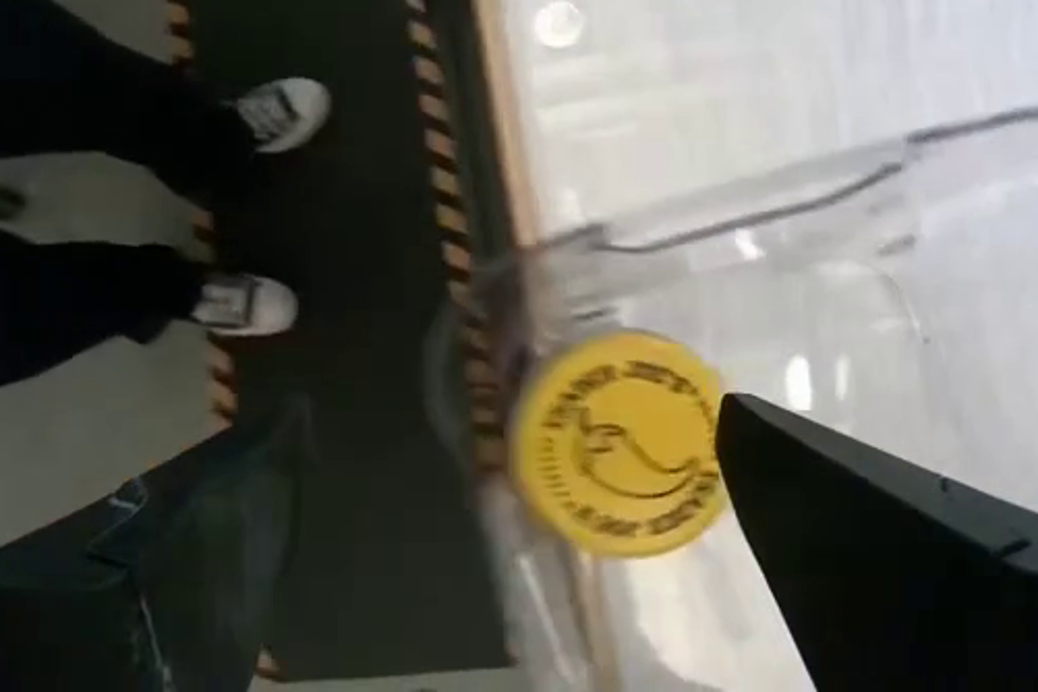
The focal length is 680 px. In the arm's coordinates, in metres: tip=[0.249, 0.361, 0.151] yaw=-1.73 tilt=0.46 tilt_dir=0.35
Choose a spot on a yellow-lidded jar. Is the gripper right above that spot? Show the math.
Yellow-lidded jar: pixel (616, 444)
Spot straight below the gripper: (556, 407)
Offset right in the picture ≈ 0.012 m
Offset up in the picture ≈ -0.008 m
Picture right, in the arm's axes = (cos(yaw), sin(yaw)) = (cos(-1.73), sin(-1.73)) = (-0.159, -0.987)
Picture up, in the arm's axes = (-sin(yaw), cos(yaw)) = (0.987, -0.159)
Move = offset right × picture right + offset up × picture up = 0.012 × (-0.159, -0.987) + (-0.008) × (0.987, -0.159) = (-0.010, -0.011) m
Target = tip + move = (0.249, 0.361) + (-0.010, -0.011) = (0.239, 0.350) m
Length of the move = √((-0.010)² + (-0.011)²) = 0.015 m
Lined up (within 0.02 m)? 0.015 < 0.02, so yes
